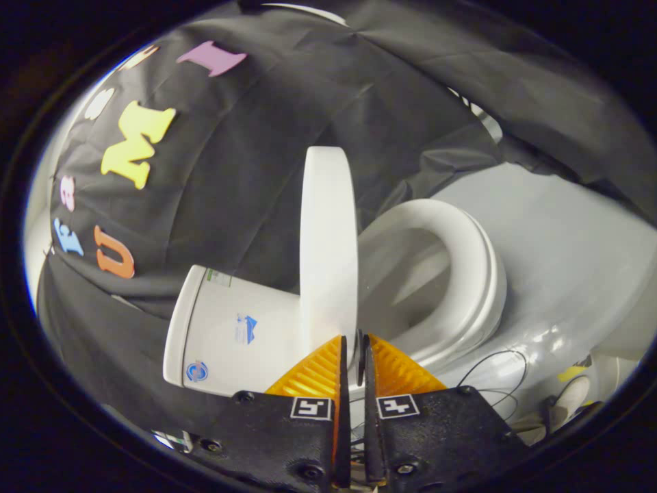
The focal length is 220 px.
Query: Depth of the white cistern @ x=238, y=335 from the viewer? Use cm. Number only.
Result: 43.9
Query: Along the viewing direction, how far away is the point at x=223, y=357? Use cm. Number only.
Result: 37.4
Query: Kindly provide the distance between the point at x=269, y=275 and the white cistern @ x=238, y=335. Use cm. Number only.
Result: 77.4
